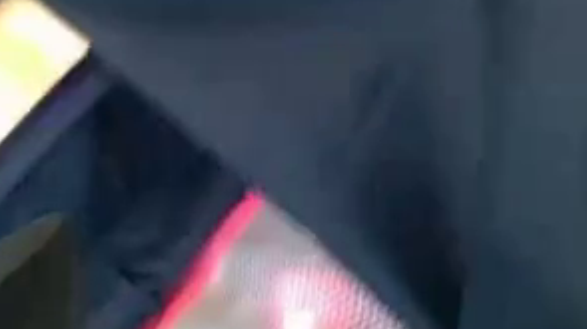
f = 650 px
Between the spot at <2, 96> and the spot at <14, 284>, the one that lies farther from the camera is the spot at <2, 96>.
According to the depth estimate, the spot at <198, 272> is 33.0 centimetres from the camera.
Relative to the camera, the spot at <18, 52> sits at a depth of 56.2 centimetres.
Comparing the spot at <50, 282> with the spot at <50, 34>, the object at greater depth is the spot at <50, 34>.
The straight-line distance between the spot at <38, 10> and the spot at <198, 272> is 38.5 centimetres.
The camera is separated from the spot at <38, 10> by 59.5 centimetres.
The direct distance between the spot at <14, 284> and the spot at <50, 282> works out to 1.2 centimetres.
